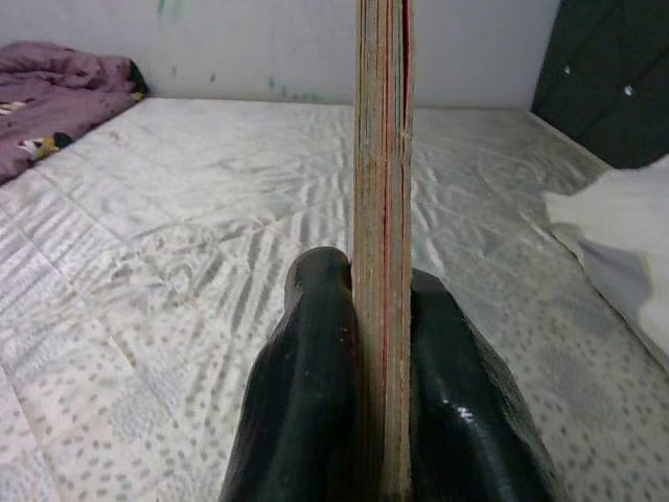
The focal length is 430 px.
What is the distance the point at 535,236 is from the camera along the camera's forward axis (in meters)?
0.723

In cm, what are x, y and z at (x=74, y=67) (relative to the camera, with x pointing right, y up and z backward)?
(-76.5, 52.9, -124.3)

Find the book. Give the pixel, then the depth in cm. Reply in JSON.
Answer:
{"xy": [383, 209], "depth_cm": 7.0}

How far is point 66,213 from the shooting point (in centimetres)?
72.4

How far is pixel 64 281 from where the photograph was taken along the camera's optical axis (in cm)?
56.9

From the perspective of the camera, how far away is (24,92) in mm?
1204

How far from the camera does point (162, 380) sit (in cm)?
44.0

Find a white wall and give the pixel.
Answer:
[262,47]

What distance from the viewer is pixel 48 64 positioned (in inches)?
49.00

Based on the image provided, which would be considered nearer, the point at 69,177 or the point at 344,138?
the point at 69,177

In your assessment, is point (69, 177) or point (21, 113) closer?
point (69, 177)

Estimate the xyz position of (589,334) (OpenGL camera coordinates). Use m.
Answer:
(0.319, -0.109, -0.530)

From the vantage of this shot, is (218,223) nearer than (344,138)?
Yes

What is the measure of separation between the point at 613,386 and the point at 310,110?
107.5 centimetres

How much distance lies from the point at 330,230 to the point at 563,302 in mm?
362

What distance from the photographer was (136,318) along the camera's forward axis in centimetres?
51.5

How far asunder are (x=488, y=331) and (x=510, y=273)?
14.4cm

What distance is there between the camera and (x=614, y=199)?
24.32 inches

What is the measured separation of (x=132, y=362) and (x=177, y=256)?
202 millimetres
